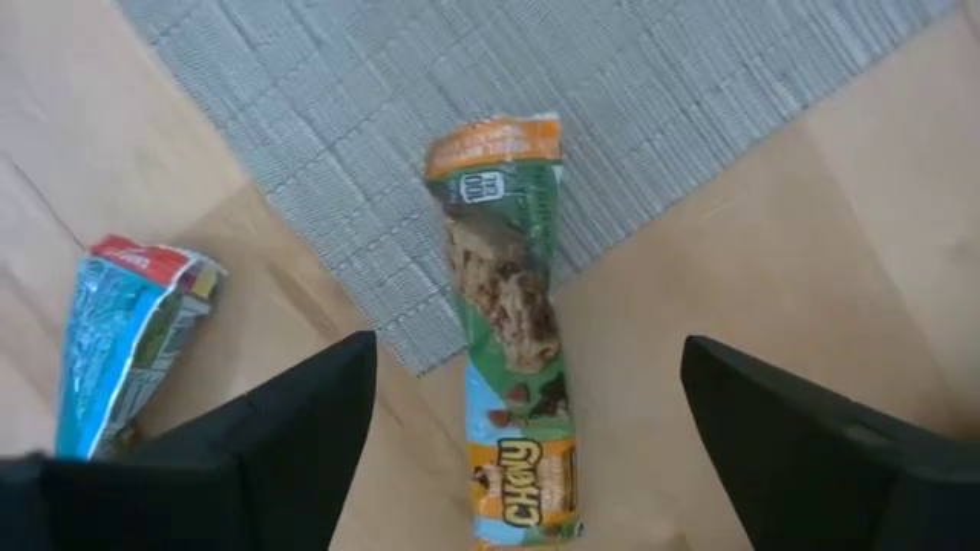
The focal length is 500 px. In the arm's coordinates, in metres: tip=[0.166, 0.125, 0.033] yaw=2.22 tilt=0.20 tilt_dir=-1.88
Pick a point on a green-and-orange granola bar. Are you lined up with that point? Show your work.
Green-and-orange granola bar: at (506, 306)
Going straight down, the gripper lands at: (537, 333)
Gap right in the image ≈ -0.008 m
Gap up in the image ≈ 0.007 m
Image right, in the arm's axes = (cos(yaw), sin(yaw)) = (cos(2.22), sin(2.22)) = (-0.605, 0.797)
Image up, in the arm's axes = (-sin(yaw), cos(yaw)) = (-0.797, -0.605)
Move = gap right · image right + gap up · image up = -0.008 · (-0.605, 0.797) + 0.007 · (-0.797, -0.605) = (-0.001, -0.011) m
Goal = tip + move = (0.166, 0.125) + (-0.001, -0.011) = (0.165, 0.114) m
Length of the move = √((-0.001)² + (-0.011)²) = 0.011 m
Lined up (within 0.02 m)? 0.011 < 0.02, so yes
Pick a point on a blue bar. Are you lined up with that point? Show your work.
Blue bar: at (124, 345)
Going straight down, the gripper lands at: (537, 333)
Gap right in the image ≈ -0.112 m
Gap up in the image ≈ -0.005 m
Image right, in the arm's axes = (cos(yaw), sin(yaw)) = (cos(2.22), sin(2.22)) = (-0.605, 0.797)
Image up, in the arm's axes = (-sin(yaw), cos(yaw)) = (-0.797, -0.605)
Move = gap right · image right + gap up · image up = -0.112 · (-0.605, 0.797) + (-0.005) · (-0.797, -0.605) = (0.072, -0.086) m
Goal = tip + move = (0.166, 0.125) + (0.072, -0.086) = (0.238, 0.039) m
Length of the move = √(0.072² + (-0.086)²) = 0.112 m
Lined up (within 0.02 m)? 0.112 ≥ 0.02, so no
